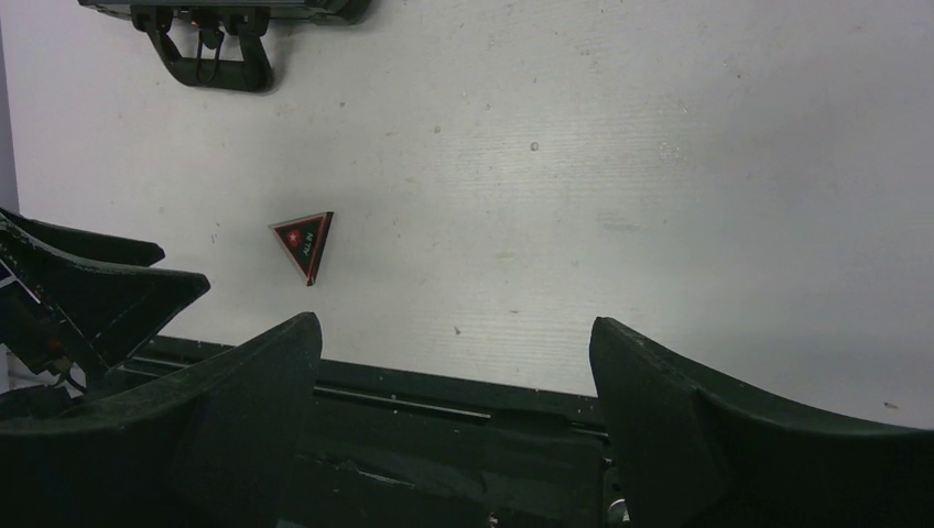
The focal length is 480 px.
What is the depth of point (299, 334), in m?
0.13
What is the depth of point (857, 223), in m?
0.27
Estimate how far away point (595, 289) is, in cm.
32.9
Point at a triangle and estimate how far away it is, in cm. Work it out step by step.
Location: (303, 231)
Edge pixels: (301, 217), (315, 276)
Size in the image = √((315 - 301)² + (276 - 217)²) = 61 px
Real size ≈ 5.4 cm
Distance = focal length · real size / size in the image = 480 · 5.4 / 61 = 42.5 cm
